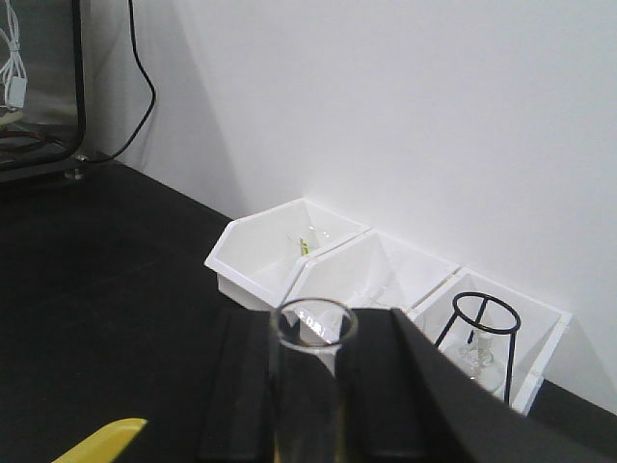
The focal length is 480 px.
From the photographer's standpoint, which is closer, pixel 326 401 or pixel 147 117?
pixel 326 401

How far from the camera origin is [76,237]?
2.864 feet

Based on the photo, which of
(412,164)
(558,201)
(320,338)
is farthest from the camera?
(412,164)

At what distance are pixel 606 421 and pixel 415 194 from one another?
399 mm

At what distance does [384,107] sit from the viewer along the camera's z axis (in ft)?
2.452

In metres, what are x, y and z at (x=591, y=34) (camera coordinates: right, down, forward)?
(0.331, -0.213, 0.562)

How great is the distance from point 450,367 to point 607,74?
0.606 m

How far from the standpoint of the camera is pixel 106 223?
0.937m

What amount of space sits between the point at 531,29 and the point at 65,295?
73.8 cm

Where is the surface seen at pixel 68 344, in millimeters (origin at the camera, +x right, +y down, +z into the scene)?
(-310, 167, 626)

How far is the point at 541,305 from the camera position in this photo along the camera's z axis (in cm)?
67.0

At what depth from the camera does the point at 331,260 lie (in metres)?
0.708

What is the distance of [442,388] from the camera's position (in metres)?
0.080

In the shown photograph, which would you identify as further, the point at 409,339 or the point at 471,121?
the point at 471,121

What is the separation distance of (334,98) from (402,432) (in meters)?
0.759

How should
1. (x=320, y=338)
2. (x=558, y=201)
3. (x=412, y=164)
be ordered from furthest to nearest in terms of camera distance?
1. (x=412, y=164)
2. (x=558, y=201)
3. (x=320, y=338)

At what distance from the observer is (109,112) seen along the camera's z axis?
3.975 ft

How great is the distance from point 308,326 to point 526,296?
0.664 metres

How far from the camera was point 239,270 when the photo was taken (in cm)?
80.0

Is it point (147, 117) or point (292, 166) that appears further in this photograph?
point (147, 117)

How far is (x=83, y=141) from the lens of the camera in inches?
41.96

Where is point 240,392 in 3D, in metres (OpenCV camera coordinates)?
(-0.012, 0.031, 0.085)

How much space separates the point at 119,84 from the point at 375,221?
741 millimetres
